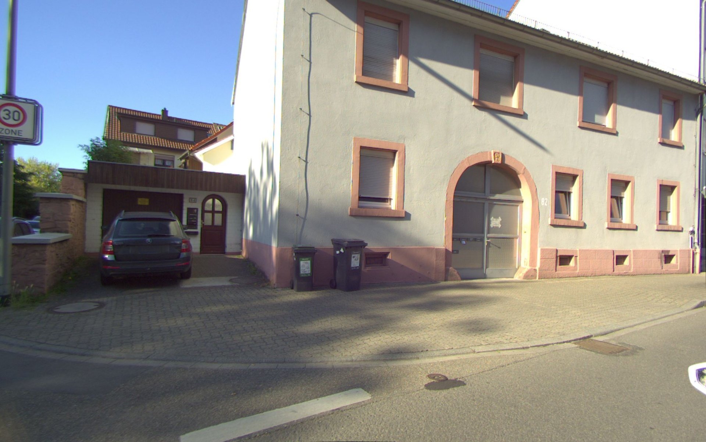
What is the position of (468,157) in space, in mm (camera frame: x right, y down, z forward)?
(3040, -1711, 9766)

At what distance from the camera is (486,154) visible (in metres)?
10.0

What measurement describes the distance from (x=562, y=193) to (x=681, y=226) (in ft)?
20.0

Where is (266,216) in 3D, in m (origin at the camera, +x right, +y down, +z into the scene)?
(-2.09, -0.17, 8.54)

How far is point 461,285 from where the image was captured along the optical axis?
320 inches

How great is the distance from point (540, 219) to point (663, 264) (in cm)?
623

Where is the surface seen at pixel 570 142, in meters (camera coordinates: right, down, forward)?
(6.70, -2.42, 11.30)

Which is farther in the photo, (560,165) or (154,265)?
(560,165)

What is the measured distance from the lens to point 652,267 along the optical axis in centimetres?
1278

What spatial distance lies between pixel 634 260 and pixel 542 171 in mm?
5084

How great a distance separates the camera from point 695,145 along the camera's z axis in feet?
45.5

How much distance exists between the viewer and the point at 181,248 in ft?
24.9

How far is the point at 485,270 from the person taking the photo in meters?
10.4

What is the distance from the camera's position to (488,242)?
415 inches

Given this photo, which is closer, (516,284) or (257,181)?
(516,284)

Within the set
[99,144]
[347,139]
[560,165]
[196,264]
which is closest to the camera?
[347,139]

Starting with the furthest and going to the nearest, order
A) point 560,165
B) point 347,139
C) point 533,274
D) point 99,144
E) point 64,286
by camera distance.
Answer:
point 99,144, point 560,165, point 533,274, point 347,139, point 64,286

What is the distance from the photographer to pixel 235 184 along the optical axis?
485 inches

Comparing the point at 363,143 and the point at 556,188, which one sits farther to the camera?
the point at 556,188

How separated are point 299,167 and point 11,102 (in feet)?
15.9

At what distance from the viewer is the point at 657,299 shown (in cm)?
777

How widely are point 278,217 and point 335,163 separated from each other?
5.75ft

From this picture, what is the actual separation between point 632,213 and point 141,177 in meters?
16.2
